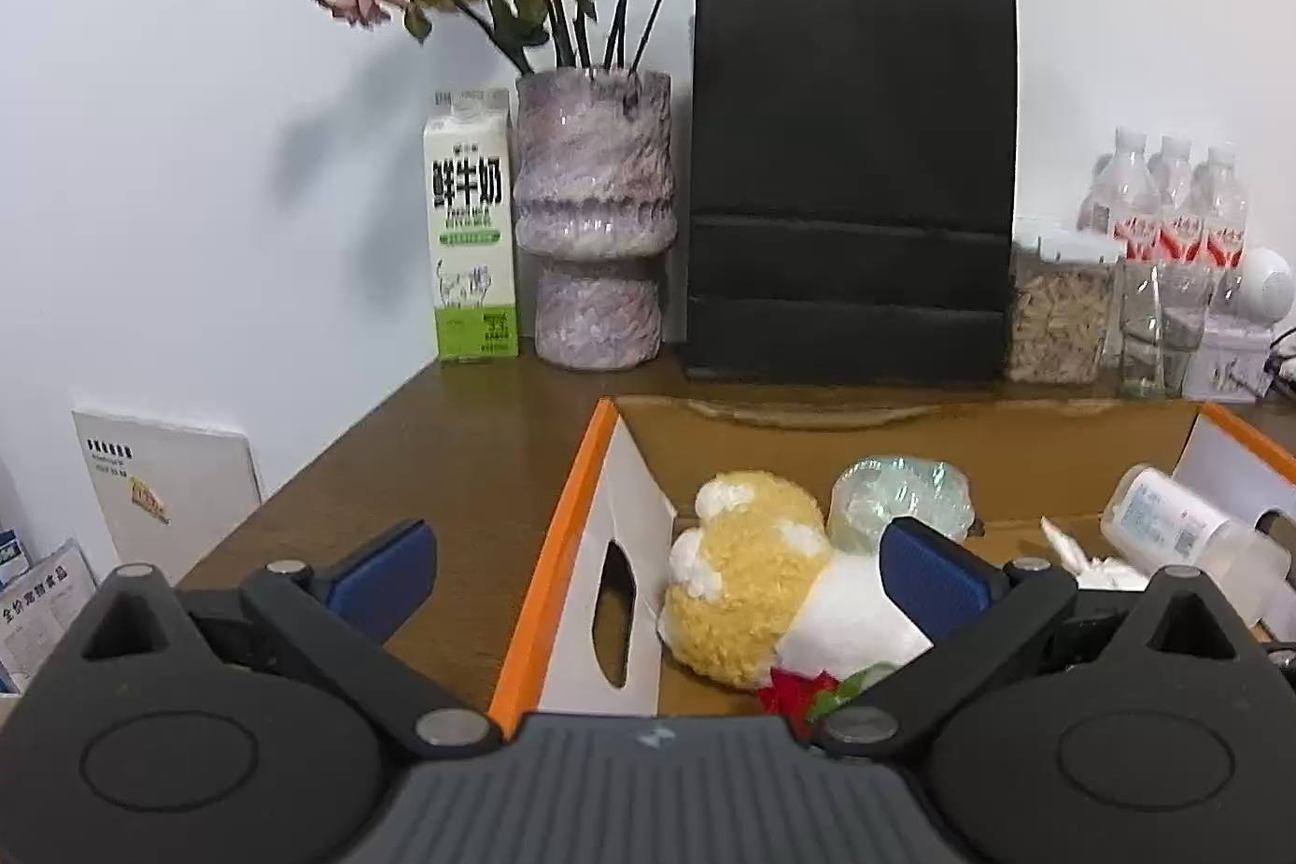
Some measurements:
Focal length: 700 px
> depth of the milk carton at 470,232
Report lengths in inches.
22.3
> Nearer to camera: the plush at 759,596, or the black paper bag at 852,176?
plush
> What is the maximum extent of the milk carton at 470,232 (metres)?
0.233
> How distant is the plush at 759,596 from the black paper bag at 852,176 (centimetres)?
37.2
